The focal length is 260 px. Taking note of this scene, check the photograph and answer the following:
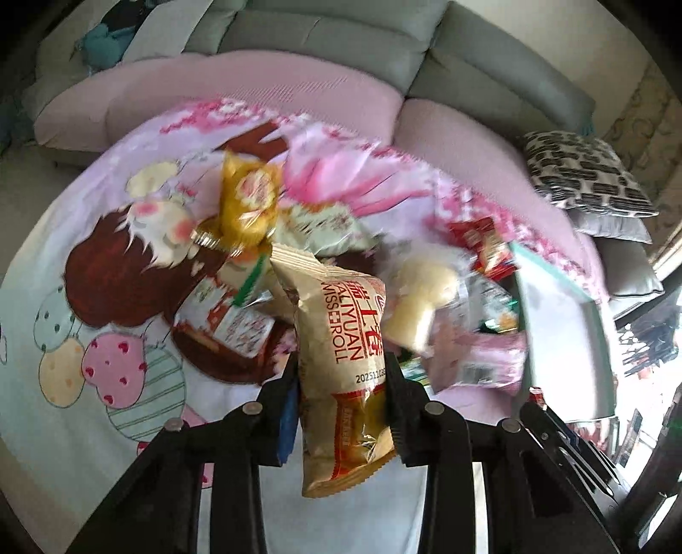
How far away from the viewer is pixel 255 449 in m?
0.07

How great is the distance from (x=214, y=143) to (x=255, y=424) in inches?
12.80

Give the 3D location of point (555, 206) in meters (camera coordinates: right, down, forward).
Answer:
(0.554, -0.224, 0.476)

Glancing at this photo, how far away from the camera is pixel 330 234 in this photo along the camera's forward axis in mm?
228

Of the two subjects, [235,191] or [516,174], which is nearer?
[235,191]

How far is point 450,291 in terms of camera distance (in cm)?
21.4

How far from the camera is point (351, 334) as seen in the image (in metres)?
0.10

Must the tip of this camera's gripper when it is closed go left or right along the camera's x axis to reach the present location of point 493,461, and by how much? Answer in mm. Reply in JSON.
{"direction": "right", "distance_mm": 49}

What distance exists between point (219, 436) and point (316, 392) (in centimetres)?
4.1

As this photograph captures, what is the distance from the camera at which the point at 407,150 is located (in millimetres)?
437

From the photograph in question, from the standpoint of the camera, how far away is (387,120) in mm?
495

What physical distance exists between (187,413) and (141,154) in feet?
1.01

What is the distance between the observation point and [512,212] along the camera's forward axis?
40.2 centimetres

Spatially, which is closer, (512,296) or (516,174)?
(512,296)

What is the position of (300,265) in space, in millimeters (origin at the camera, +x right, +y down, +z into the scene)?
(-18, -13, 117)

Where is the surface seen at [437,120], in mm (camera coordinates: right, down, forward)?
(256, -450, 540)

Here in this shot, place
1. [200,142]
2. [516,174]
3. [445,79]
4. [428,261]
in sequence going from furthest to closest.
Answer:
[445,79] → [516,174] → [200,142] → [428,261]

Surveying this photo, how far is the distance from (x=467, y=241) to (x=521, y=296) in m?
0.09

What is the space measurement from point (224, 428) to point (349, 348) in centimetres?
5.4

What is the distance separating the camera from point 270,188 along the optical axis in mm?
203

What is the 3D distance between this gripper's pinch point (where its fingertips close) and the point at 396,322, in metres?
0.07

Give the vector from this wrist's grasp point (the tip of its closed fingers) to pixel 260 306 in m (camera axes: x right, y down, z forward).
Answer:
(-0.054, -0.026, 0.044)

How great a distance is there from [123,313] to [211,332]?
8.5 cm

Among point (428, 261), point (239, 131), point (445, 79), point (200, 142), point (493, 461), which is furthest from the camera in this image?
point (445, 79)

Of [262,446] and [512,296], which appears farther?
[512,296]

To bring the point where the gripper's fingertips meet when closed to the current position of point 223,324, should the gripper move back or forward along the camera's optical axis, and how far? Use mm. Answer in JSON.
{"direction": "forward", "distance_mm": 33}

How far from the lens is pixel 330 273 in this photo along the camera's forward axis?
0.12 m
